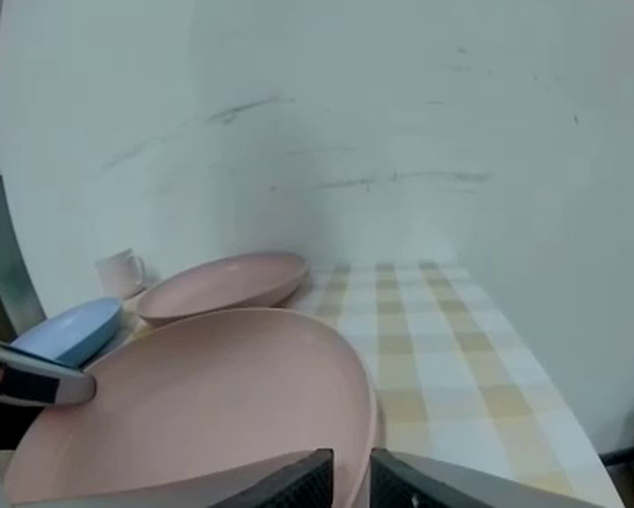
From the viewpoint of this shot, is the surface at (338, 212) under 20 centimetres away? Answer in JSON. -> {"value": false}
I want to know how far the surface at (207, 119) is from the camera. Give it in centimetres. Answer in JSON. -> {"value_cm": 47.0}
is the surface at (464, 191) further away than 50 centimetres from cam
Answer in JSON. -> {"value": false}
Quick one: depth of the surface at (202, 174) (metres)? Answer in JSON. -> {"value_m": 0.497}
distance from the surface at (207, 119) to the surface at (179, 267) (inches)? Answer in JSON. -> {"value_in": 11.8}
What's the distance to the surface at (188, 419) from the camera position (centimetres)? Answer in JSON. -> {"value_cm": 16.2}
